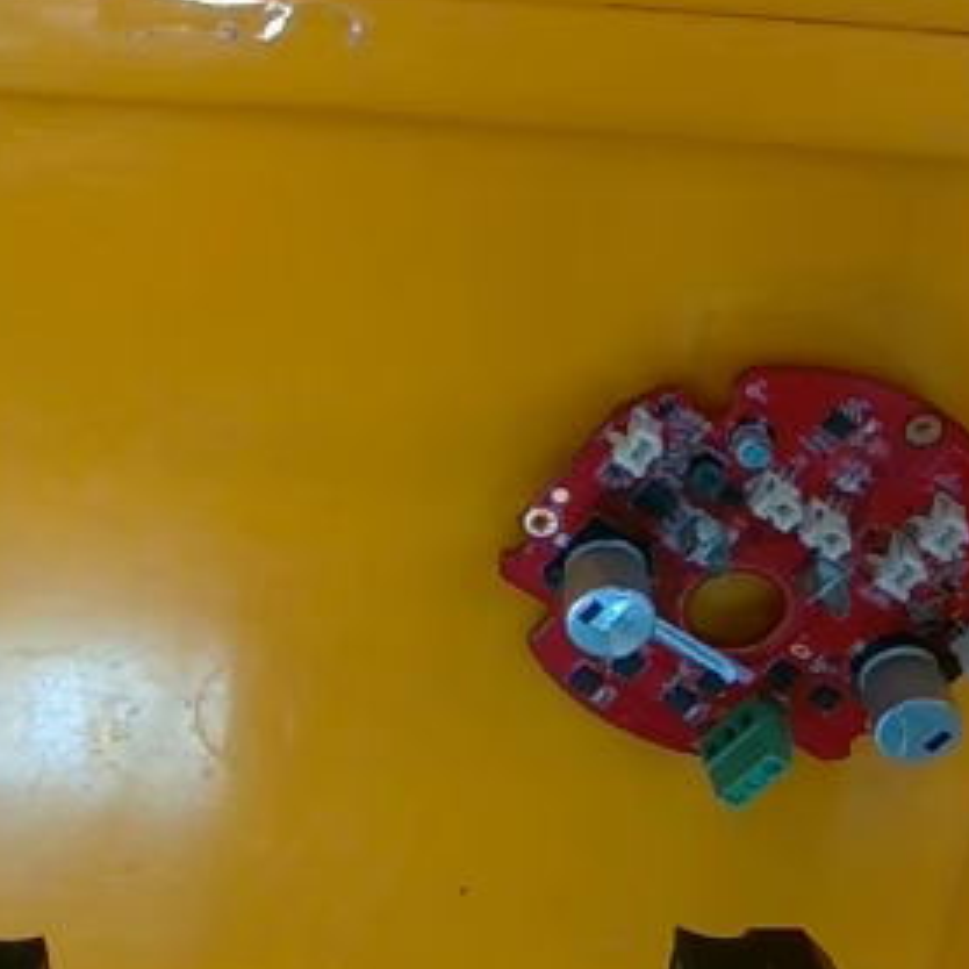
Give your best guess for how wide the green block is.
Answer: 0.020 meters
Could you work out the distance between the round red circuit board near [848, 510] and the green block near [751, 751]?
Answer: 0.053 meters
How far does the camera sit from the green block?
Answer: 0.262 meters
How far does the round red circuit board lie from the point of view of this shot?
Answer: 0.245 meters
